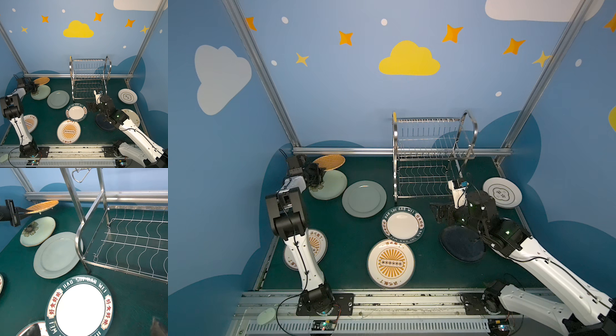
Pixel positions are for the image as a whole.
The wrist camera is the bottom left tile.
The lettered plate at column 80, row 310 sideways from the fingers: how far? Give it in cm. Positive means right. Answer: -3.4
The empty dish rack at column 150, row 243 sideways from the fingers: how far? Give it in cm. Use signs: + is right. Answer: 21.2
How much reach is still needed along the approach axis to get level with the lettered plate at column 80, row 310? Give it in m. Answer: 0.188
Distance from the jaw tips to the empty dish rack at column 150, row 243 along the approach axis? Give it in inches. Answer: 13.4
